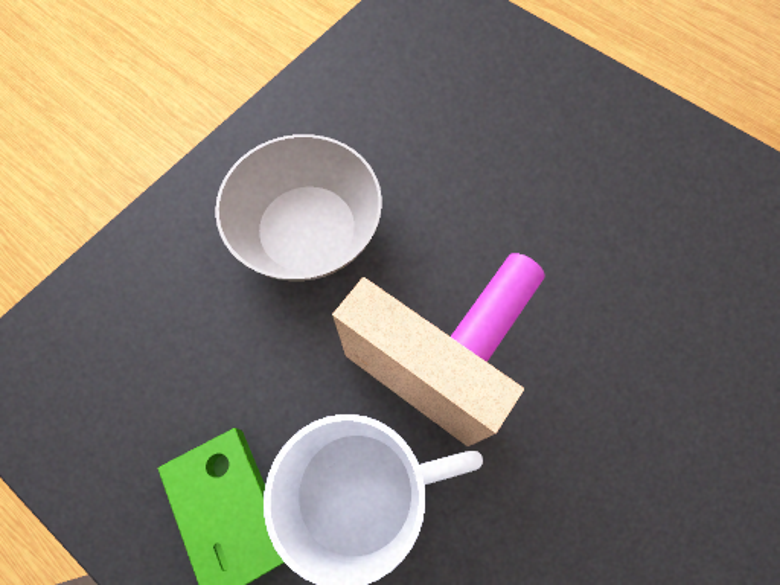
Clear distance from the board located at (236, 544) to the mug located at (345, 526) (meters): 0.010
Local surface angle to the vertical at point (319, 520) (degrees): 90
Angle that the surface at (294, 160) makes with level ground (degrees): 61
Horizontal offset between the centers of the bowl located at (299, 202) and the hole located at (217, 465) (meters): 0.173
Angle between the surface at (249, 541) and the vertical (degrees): 90
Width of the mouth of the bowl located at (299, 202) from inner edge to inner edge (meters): 0.108
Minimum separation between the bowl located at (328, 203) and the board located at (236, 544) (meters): 0.097
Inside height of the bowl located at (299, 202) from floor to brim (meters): 0.036
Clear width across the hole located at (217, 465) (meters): 0.014
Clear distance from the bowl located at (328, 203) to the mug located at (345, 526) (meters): 0.094
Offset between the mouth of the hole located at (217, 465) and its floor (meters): 0.015
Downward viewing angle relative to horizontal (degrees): 69
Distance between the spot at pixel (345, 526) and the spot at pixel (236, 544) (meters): 0.063
